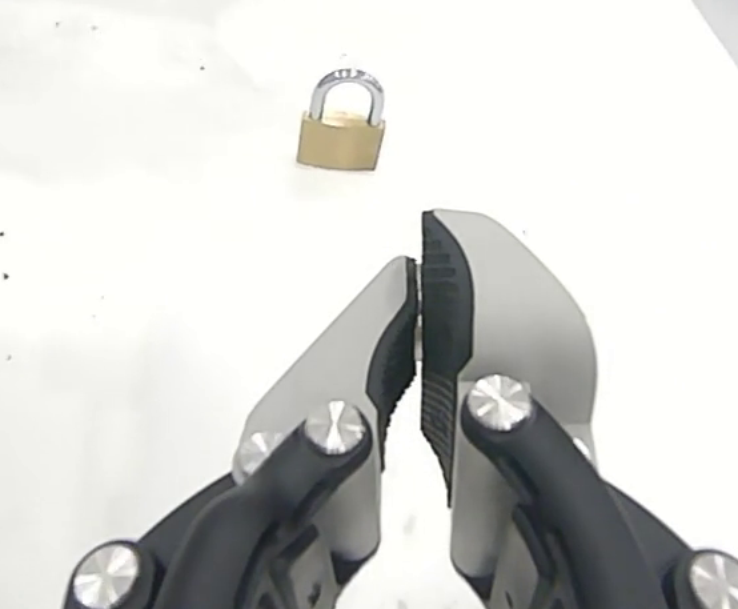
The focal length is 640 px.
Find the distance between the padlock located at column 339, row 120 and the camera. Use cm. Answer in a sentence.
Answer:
That's 32.8 cm.
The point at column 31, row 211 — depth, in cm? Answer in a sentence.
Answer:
The point at column 31, row 211 sits about 28.6 cm away.
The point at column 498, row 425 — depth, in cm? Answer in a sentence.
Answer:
I'd estimate 8.5 cm.
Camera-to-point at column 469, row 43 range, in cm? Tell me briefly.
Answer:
Depth: 43.2 cm.
